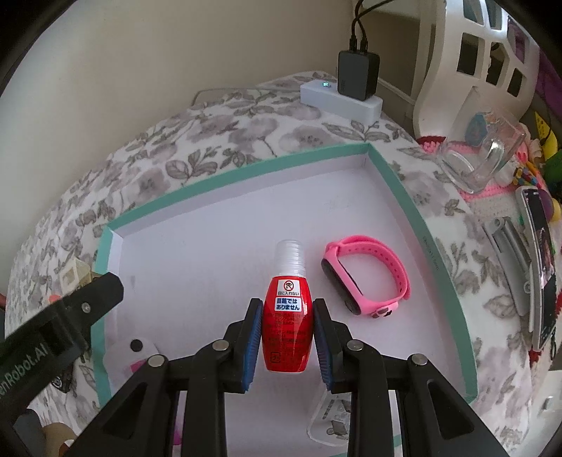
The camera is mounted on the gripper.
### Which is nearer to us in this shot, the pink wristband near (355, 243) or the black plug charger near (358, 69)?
The pink wristband.

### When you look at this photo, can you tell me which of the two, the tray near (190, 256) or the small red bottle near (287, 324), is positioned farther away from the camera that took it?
The tray.

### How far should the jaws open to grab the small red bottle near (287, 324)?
Approx. 2.5 cm.

